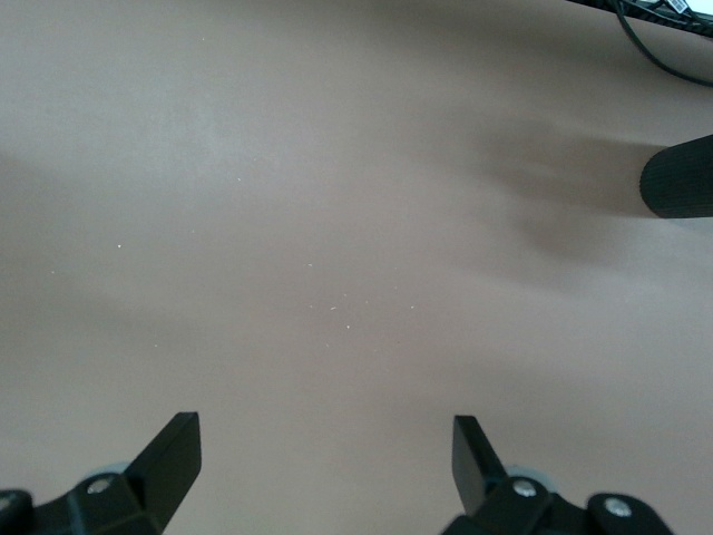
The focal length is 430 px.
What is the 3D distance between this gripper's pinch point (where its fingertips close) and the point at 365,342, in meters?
0.436

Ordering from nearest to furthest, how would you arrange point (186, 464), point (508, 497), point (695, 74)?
point (508, 497), point (186, 464), point (695, 74)

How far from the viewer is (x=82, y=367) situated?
0.607 meters

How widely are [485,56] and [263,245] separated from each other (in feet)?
1.261

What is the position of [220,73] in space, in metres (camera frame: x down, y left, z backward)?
(-0.259, 0.184, -0.565)

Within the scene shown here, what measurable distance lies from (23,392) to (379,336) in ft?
1.692

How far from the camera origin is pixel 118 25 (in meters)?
0.562

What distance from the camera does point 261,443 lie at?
614 millimetres

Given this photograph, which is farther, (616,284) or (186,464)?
(616,284)

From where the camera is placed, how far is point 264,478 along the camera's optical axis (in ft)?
2.030

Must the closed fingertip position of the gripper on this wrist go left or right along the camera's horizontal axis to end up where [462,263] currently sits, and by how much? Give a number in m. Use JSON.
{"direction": "right", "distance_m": 0.151}

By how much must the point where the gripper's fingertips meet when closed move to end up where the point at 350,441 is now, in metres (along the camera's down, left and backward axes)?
(0.186, 0.002, -0.448)

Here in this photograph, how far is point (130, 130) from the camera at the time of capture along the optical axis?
22.62 inches

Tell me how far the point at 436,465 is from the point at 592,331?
0.288 metres

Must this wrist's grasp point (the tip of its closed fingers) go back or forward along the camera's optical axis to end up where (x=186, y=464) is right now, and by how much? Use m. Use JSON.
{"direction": "back", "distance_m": 0.025}

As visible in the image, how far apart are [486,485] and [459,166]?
50.8 centimetres

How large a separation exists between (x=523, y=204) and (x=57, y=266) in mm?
645

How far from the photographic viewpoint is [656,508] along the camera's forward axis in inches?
24.15

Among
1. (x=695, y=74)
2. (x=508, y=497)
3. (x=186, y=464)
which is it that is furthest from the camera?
(x=695, y=74)

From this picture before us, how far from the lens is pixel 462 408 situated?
60.4 centimetres

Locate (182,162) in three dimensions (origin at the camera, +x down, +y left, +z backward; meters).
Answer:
(-0.144, 0.238, -0.577)

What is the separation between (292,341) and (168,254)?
0.681 ft

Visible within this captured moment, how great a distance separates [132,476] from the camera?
0.114 meters

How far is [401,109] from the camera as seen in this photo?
0.566 metres

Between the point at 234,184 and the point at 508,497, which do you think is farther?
the point at 234,184

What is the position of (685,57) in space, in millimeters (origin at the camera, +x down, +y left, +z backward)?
(-274, -422, -553)

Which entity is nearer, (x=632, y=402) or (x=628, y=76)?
(x=628, y=76)
